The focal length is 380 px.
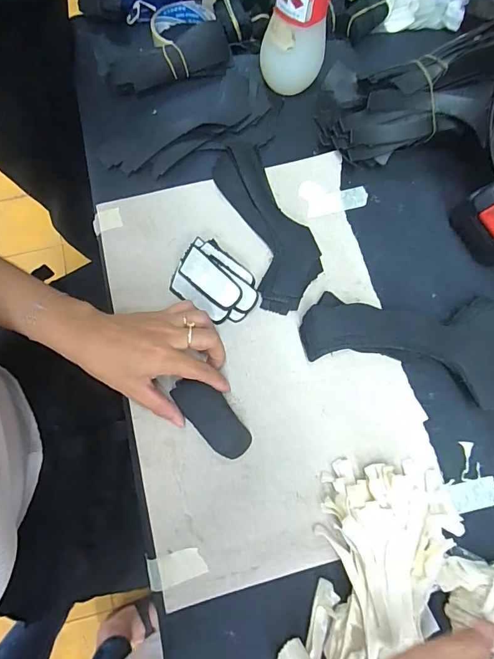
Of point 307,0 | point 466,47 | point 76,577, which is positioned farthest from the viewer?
point 76,577

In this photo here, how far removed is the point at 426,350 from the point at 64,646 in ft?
3.652

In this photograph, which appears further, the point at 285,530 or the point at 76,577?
the point at 76,577

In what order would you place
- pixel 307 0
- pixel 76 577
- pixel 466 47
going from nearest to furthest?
pixel 307 0
pixel 466 47
pixel 76 577

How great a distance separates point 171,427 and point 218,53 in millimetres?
424

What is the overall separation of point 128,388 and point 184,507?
0.120 metres

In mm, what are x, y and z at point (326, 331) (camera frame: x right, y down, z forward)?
(75, 0, 366)

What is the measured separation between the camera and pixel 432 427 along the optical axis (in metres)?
0.385

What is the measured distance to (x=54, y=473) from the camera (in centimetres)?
38.6

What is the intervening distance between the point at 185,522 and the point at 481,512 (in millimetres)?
271

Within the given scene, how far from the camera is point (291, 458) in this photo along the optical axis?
1.226 feet

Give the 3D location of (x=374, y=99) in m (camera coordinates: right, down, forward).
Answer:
(0.134, -0.242, 0.379)

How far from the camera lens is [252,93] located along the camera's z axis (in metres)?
0.425

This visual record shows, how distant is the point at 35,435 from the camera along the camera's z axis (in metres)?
0.371

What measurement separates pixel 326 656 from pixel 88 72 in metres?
0.635

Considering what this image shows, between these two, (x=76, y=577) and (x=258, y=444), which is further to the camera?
(x=76, y=577)

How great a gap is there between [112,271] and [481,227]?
376 mm

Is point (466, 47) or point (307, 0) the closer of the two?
point (307, 0)

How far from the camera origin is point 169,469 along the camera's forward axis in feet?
1.196

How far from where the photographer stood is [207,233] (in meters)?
0.404

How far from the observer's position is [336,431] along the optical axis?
0.377 m

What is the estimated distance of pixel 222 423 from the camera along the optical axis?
361 mm

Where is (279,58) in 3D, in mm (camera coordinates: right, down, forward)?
(35, -297, 386)
